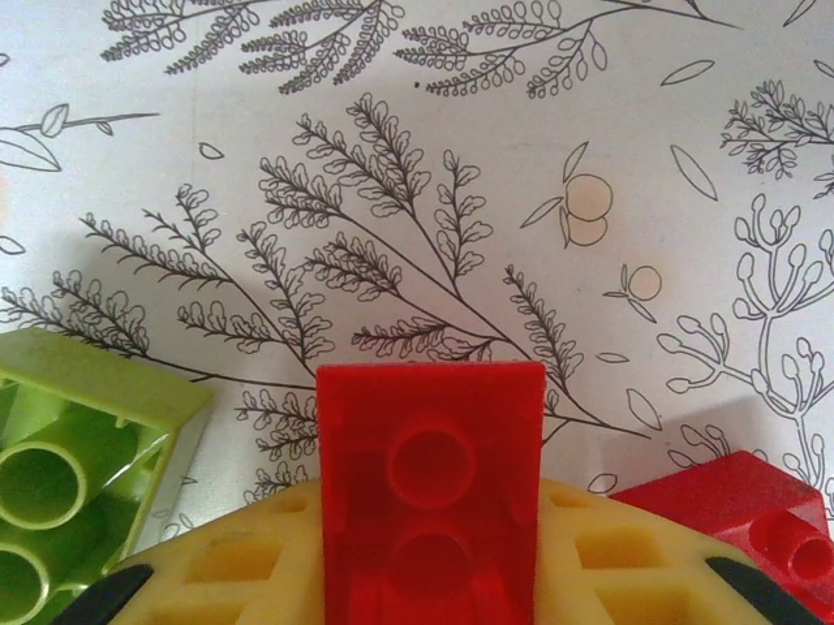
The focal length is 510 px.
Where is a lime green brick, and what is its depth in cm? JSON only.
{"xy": [72, 456], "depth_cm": 7.1}
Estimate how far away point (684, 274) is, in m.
0.100
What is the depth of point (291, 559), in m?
0.064
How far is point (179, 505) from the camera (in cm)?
9.5
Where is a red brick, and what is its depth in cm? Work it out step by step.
Pixel: (430, 456)
Endpoints: (322, 493), (537, 493)
Size in pixels = 537 − 322 = 215 px
True size ≈ 2.9 cm
Depth = focal length × true size / size in pixels = 510 × 2.9 / 215 = 6.9 cm
